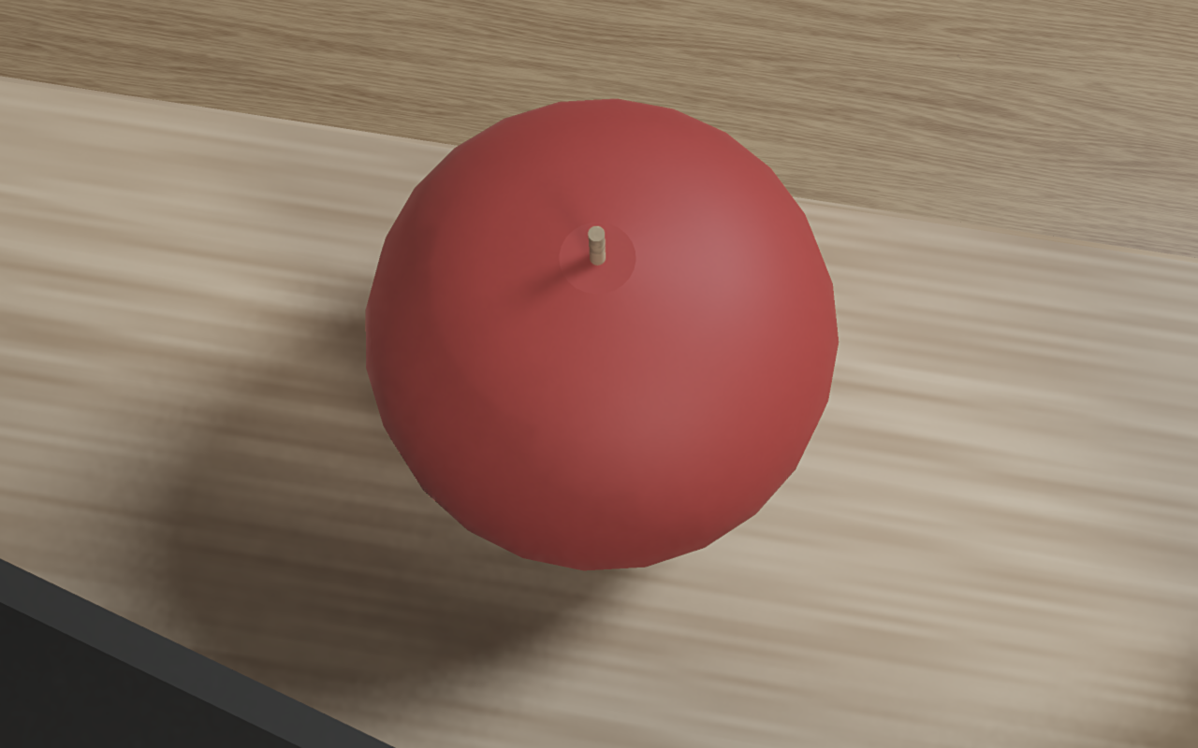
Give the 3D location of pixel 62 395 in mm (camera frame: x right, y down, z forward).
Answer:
(-110, 4, 329)

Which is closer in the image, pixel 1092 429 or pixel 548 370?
pixel 548 370

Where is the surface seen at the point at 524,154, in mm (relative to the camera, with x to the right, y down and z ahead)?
(-12, -36, 264)

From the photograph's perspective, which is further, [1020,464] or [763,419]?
[1020,464]

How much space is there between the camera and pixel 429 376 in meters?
0.260

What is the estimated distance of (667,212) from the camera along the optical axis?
0.256 meters

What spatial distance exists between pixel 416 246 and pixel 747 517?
75 mm

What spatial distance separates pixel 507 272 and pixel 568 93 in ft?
2.687

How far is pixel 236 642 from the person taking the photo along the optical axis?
1.029 feet

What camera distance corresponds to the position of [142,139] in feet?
1.133

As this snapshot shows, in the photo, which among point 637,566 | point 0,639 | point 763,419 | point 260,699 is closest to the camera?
point 260,699

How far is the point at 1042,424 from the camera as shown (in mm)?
324

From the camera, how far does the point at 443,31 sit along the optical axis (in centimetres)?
107.0

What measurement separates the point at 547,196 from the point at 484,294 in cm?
1.9

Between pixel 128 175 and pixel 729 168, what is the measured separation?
0.144 meters

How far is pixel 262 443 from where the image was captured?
12.80 inches

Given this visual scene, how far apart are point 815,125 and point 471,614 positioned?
2.555 ft

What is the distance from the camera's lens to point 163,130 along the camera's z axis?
1.135 ft

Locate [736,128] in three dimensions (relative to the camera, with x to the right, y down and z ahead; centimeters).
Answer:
(8.9, -16.0, 104.6)

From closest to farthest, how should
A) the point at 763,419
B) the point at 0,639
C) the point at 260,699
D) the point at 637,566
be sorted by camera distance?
1. the point at 260,699
2. the point at 763,419
3. the point at 637,566
4. the point at 0,639

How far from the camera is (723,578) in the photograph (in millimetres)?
316

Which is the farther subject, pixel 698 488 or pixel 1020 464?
pixel 1020 464

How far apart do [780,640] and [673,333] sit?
0.088 m
